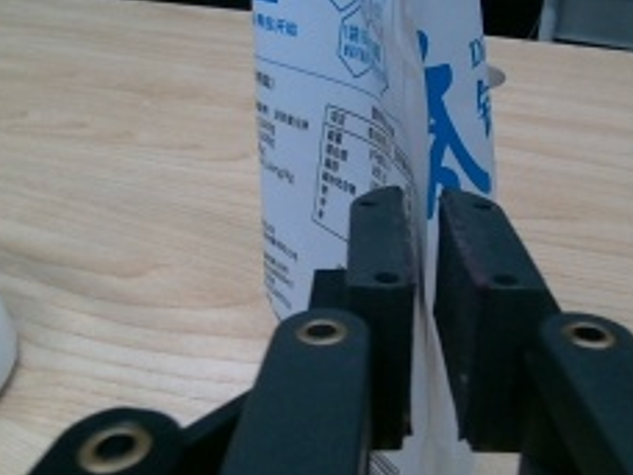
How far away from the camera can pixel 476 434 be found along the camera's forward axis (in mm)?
80

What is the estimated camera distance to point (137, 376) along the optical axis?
220 mm

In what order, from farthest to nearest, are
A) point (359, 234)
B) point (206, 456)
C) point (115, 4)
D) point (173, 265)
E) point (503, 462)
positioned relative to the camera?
1. point (115, 4)
2. point (173, 265)
3. point (503, 462)
4. point (359, 234)
5. point (206, 456)

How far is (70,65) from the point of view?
1.553 feet

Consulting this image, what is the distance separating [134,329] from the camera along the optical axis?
0.783 feet

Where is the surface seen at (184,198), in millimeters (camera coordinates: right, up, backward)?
(-65, 20, -310)

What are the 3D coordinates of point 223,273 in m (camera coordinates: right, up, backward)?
(-0.039, -0.015, -0.261)

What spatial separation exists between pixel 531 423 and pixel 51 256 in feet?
0.827

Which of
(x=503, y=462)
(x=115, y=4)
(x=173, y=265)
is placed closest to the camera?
(x=503, y=462)

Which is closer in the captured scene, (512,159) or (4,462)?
(4,462)

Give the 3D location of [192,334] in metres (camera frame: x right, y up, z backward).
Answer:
(-0.046, -0.037, -0.234)

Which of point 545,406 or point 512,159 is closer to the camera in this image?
point 545,406

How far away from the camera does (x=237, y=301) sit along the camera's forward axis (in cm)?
24.7

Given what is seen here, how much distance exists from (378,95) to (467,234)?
0.124 ft

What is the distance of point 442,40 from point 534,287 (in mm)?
53

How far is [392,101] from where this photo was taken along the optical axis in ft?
0.367

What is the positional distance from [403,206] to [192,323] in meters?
0.156

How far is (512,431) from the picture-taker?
3.09 inches

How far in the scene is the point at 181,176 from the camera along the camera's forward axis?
328 mm

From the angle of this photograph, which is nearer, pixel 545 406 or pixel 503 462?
pixel 545 406

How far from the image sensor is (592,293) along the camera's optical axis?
23.2cm

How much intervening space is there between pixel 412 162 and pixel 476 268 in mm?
42
